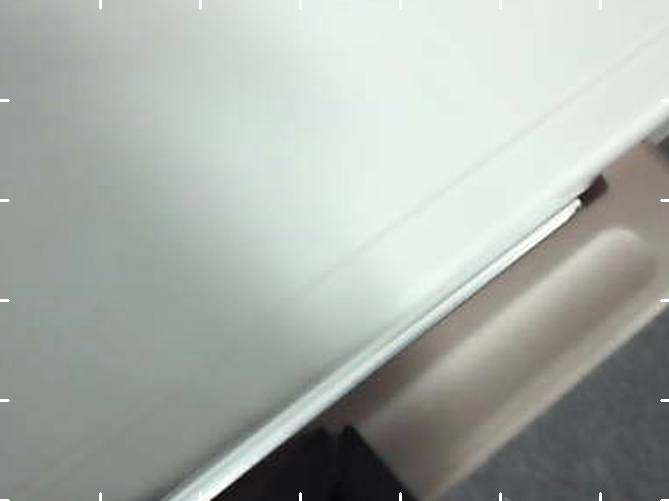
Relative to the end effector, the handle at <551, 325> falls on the right.
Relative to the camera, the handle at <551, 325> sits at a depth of 13.6 centimeters.
